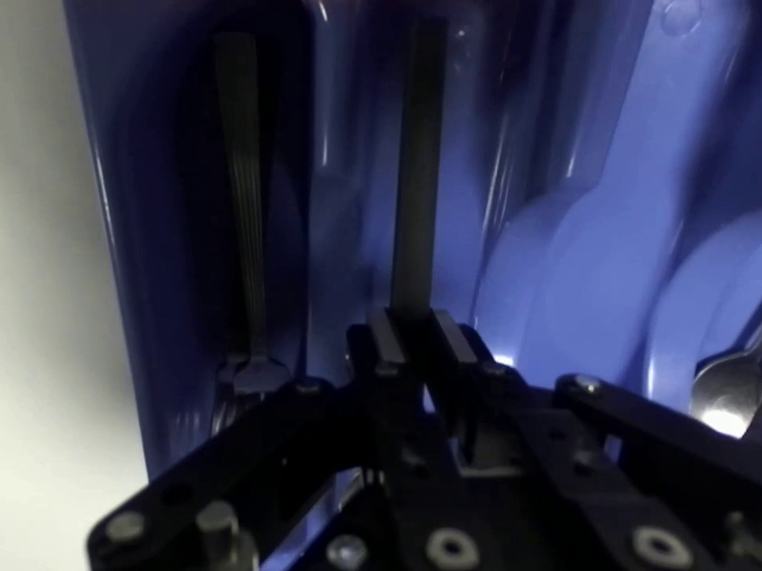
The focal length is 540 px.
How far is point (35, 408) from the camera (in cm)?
28.3
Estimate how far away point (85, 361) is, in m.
0.264
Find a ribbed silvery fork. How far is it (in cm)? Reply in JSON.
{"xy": [247, 214], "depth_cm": 20.6}
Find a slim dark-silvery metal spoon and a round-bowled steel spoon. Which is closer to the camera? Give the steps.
Slim dark-silvery metal spoon: pixel (422, 171), depth ≈ 15.3 cm
Round-bowled steel spoon: pixel (731, 384), depth ≈ 23.0 cm
Comparison: 15.3 < 23.0
Answer: slim dark-silvery metal spoon
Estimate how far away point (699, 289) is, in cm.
21.2
